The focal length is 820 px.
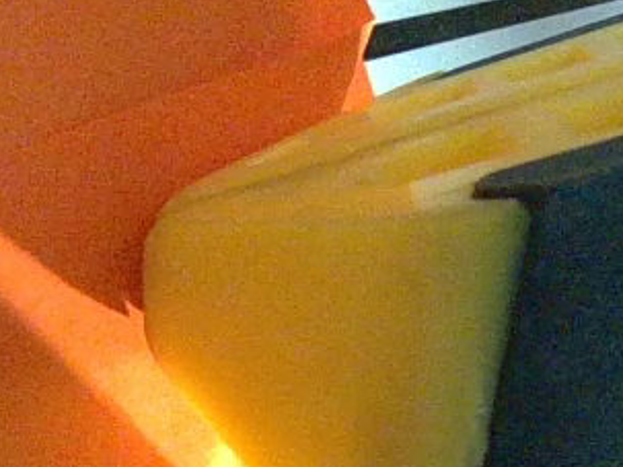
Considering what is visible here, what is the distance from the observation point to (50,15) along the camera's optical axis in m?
0.074

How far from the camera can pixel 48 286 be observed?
74 millimetres

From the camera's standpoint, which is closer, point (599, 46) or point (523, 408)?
point (523, 408)

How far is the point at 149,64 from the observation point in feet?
0.266

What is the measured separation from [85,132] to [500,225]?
0.142ft

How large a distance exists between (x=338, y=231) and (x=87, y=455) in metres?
0.037

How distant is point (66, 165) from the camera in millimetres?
75

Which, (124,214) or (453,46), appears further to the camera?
(453,46)

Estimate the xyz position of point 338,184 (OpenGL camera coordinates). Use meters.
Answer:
(0.002, 0.004, -0.064)

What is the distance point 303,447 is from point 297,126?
42 mm

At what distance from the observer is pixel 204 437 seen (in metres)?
0.085

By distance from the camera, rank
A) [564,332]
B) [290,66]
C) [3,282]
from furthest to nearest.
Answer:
[290,66], [3,282], [564,332]

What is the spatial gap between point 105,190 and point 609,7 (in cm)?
10.0

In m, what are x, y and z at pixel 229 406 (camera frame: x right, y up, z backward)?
(-0.007, -0.015, -0.070)

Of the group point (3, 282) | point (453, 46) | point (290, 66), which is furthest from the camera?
point (453, 46)

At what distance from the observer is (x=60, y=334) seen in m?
0.074

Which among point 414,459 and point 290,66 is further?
point 290,66

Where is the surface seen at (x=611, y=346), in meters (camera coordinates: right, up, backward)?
(0.018, -0.007, -0.050)

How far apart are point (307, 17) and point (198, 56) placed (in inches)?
0.64

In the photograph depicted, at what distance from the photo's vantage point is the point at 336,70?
0.099m

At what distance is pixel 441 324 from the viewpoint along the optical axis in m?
0.052

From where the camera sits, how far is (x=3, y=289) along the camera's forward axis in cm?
7.1

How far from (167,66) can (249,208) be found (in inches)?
0.93
